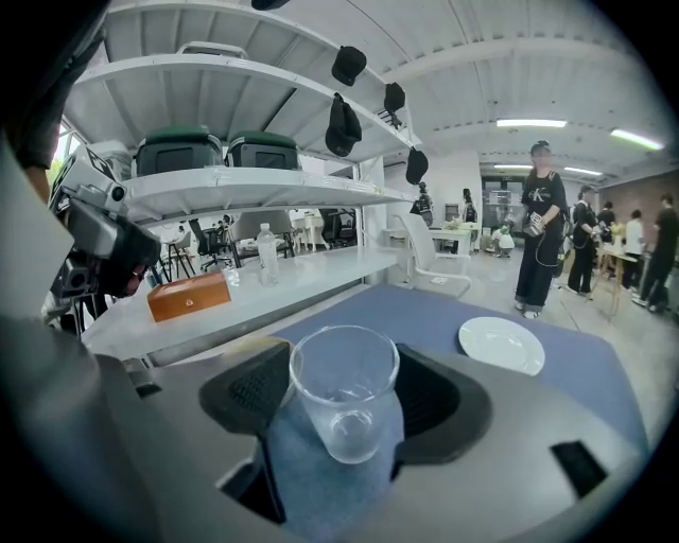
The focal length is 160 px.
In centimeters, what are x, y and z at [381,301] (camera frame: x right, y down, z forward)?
(10.0, 8.5, 38.2)

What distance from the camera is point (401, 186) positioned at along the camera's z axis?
4.404 metres

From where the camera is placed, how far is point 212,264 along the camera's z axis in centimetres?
284.7

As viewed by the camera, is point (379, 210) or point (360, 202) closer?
point (360, 202)

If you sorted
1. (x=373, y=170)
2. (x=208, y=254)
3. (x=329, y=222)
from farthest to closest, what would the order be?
(x=208, y=254) > (x=329, y=222) > (x=373, y=170)

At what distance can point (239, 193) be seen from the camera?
0.491 m

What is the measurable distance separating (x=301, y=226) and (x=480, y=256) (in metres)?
4.492

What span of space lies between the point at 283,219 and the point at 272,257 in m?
0.784

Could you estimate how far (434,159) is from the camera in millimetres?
3607

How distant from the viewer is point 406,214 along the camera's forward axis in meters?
0.936

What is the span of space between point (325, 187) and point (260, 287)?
17.26 inches

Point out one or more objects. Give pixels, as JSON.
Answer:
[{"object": "clear glass", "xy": [344, 424]}]

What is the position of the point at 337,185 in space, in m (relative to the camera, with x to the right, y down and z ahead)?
(-0.012, -0.321, 0.582)

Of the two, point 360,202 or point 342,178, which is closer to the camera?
point 342,178

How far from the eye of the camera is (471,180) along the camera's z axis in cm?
324.3

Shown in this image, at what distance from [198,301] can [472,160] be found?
18.163ft

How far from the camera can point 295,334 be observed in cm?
28.4

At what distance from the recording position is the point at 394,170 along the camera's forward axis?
436.5 cm
